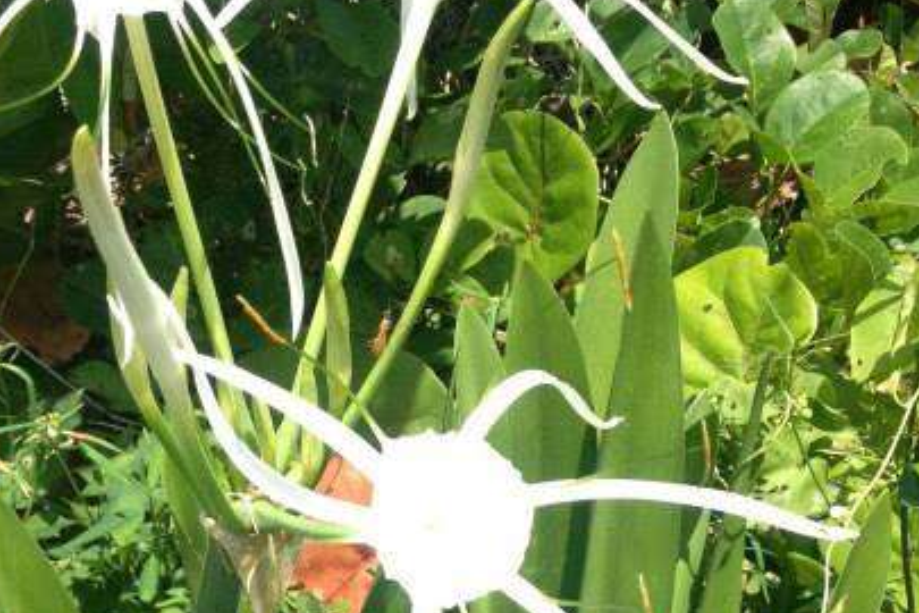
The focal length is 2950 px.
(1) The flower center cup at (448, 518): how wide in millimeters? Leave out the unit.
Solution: 52
